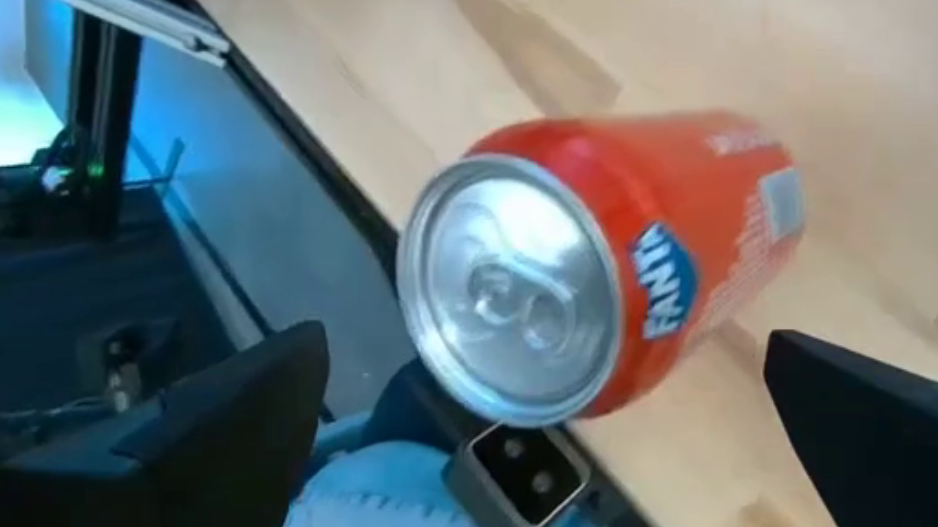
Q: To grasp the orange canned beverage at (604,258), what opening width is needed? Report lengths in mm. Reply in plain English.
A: The orange canned beverage at (604,258) is roughly 57 millimetres across.
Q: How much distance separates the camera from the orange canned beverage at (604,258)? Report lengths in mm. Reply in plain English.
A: The estimated depth of the orange canned beverage at (604,258) from the camera is 103 millimetres.
